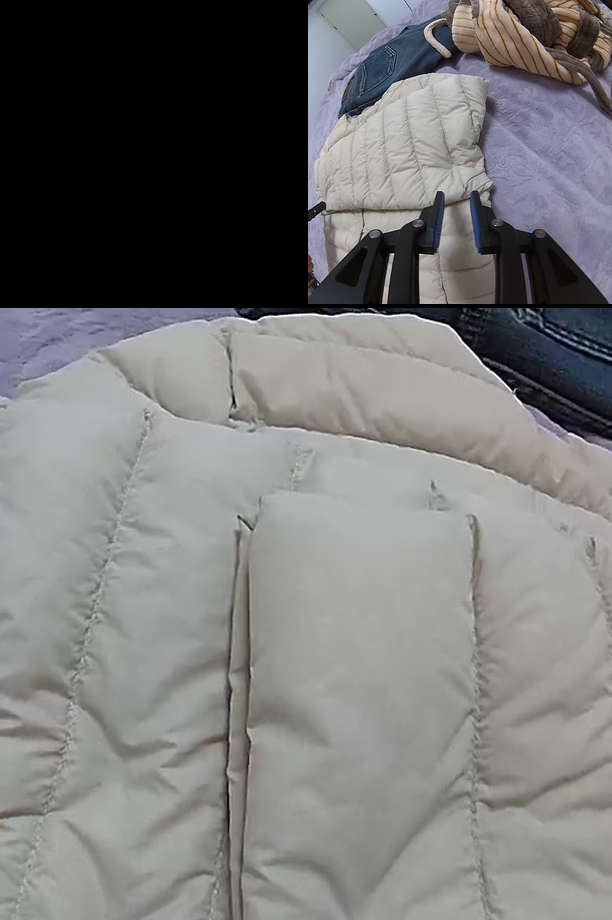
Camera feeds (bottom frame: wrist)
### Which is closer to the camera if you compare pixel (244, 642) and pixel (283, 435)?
Pixel (244, 642)

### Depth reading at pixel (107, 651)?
Around 14 centimetres

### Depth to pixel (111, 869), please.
Around 13 centimetres

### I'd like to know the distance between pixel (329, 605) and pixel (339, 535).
Around 2 centimetres

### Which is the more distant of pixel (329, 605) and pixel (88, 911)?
Pixel (329, 605)

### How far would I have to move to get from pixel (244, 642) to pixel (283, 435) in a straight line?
Around 8 centimetres

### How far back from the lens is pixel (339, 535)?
Around 15 centimetres

